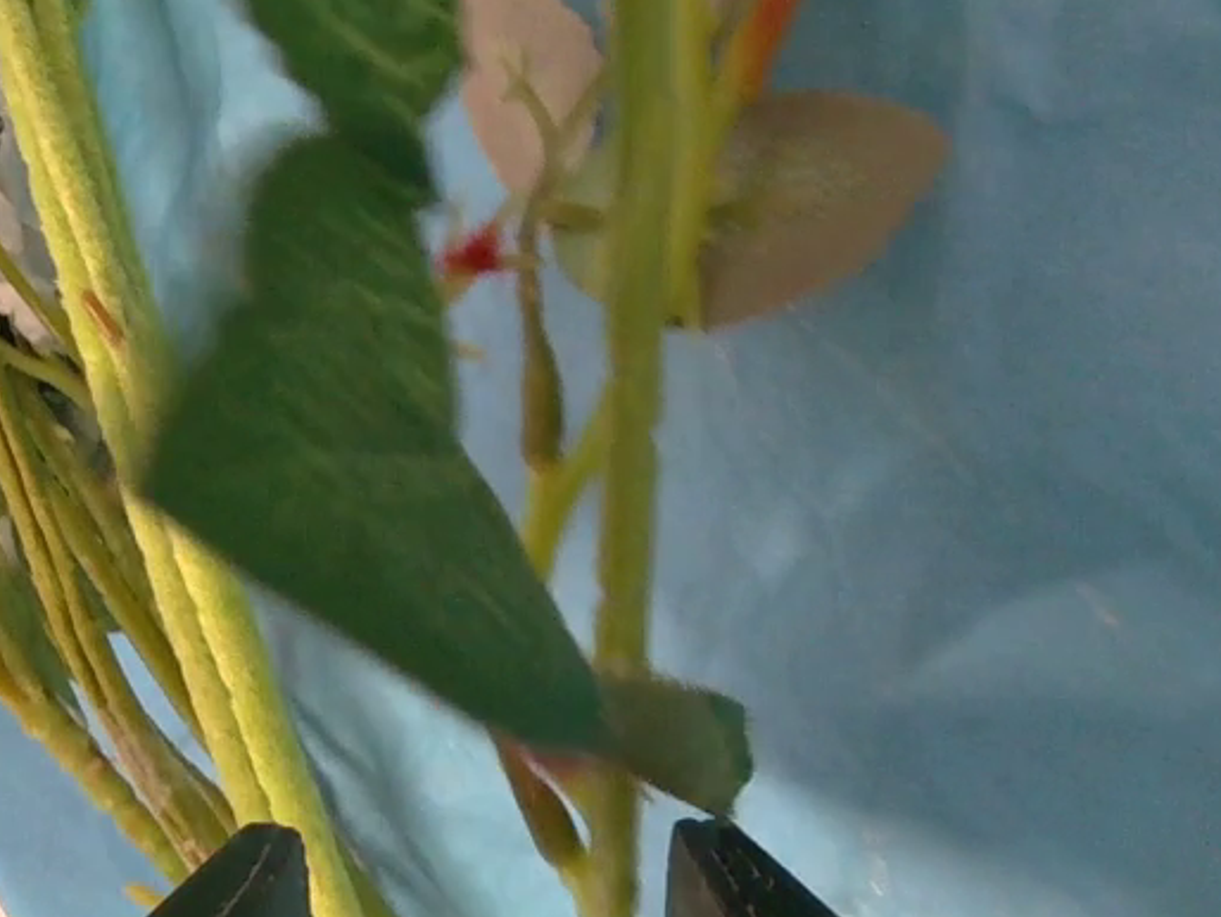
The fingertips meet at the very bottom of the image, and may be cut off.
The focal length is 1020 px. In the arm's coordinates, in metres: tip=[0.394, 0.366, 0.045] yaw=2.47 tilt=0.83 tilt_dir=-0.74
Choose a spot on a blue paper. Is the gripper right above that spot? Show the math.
Blue paper: pixel (1074, 492)
Going straight down, the gripper lands at: (701, 749)
Offset right in the image ≈ 0.032 m
Offset up in the image ≈ 0.039 m
Image right, in the arm's axes = (cos(yaw), sin(yaw)) = (cos(2.47), sin(2.47)) = (-0.783, 0.622)
Image up, in the arm's axes = (-sin(yaw), cos(yaw)) = (-0.622, -0.783)
Move = offset right * image right + offset up * image up = 0.032 * (-0.783, 0.622) + 0.039 * (-0.622, -0.783) = (-0.049, -0.011) m
Goal = tip + move = (0.394, 0.366) + (-0.049, -0.011) = (0.345, 0.355) m
Length of the move = sqrt((-0.049)^2 + (-0.011)^2) = 0.050 m
Lined up (within 0.02 m)? 0.050 >= 0.02, so no
